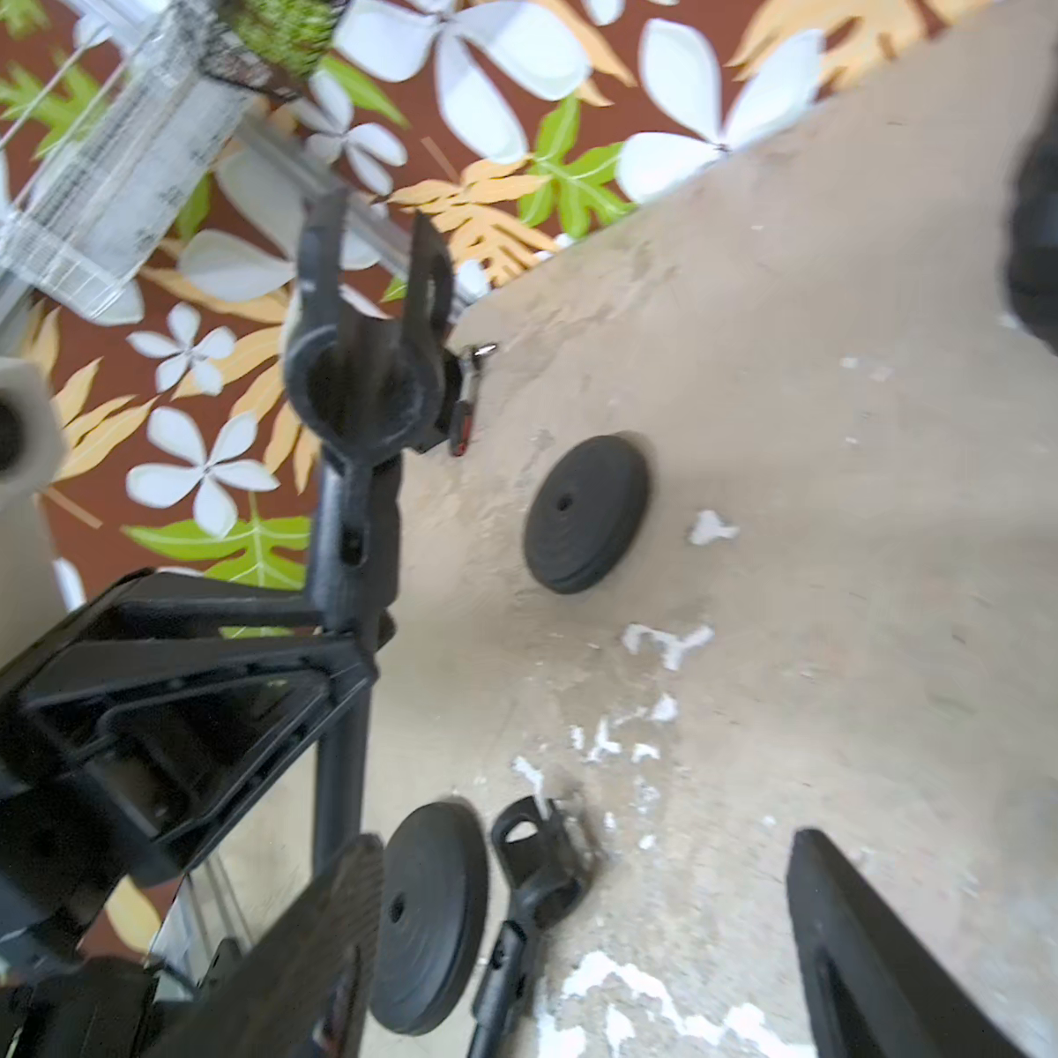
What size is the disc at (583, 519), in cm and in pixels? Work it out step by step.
Real size ≈ 10.7 cm
Opposite edges: (549, 587), (624, 438)
Size in the image = √((624 - 549)² + (587 - 438)²) = 167 px
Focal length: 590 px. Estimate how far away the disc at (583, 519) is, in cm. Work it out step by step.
Depth = focal length × real size / size in the image = 590 × 10.7 / 167 = 37.8 cm
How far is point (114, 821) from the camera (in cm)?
16.0
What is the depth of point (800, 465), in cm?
31.4
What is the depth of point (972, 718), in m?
0.213
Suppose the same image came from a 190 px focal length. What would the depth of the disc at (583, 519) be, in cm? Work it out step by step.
Depth = focal length × real size / size in the image = 190 × 10.7 / 167 = 12.2 cm
